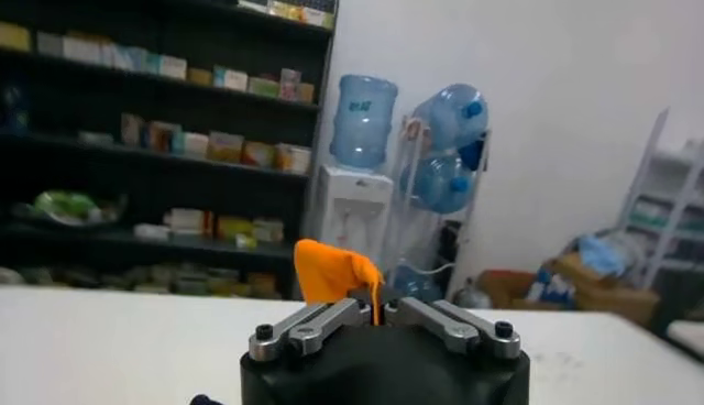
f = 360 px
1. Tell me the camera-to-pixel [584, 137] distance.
217 centimeters.
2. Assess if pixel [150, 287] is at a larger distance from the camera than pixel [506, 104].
No.
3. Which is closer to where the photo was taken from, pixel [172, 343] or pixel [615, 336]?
Pixel [172, 343].
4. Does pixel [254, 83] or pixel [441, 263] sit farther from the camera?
Pixel [441, 263].
